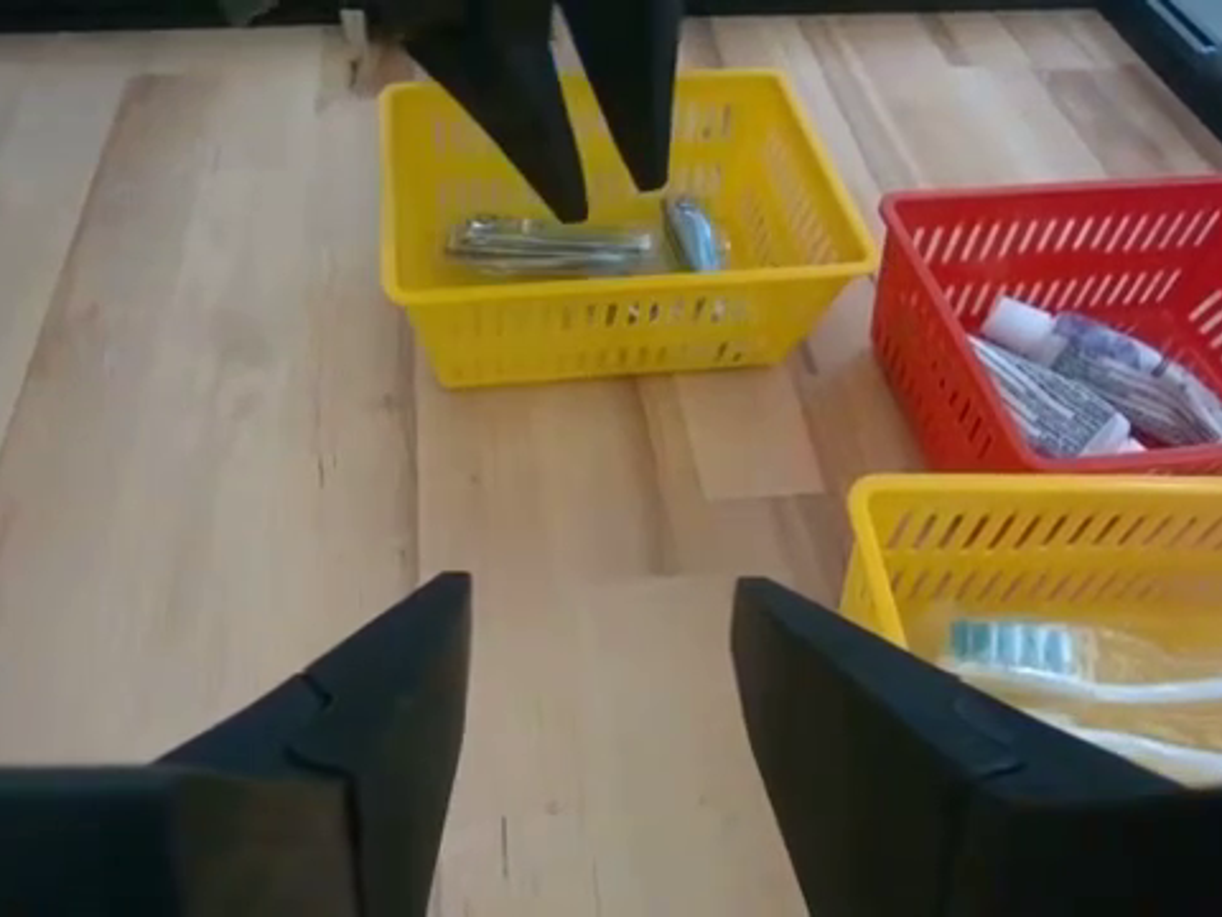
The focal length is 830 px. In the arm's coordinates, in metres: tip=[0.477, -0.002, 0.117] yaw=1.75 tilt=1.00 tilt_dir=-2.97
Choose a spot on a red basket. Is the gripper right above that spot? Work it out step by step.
Red basket: at (1159, 243)
Spot straight below the gripper: (572, 830)
Offset right in the picture ~ 0.217 m
Offset up in the picture ~ 0.193 m
Picture right, in the arm's axes = (cos(yaw), sin(yaw)) = (cos(1.75), sin(1.75)) = (-0.178, 0.984)
Picture up, in the arm's axes = (-sin(yaw), cos(yaw)) = (-0.984, -0.178)
Move = offset right * picture right + offset up * picture up = 0.217 * (-0.178, 0.984) + 0.193 * (-0.984, -0.178) = (-0.229, 0.179) m
Target = tip + move = (0.477, -0.002) + (-0.229, 0.179) = (0.248, 0.177) m
Length of the move = sqrt((-0.229)**2 + 0.179**2) = 0.291 m
Lined up (within 0.02 m)? 0.291 >= 0.02, so no
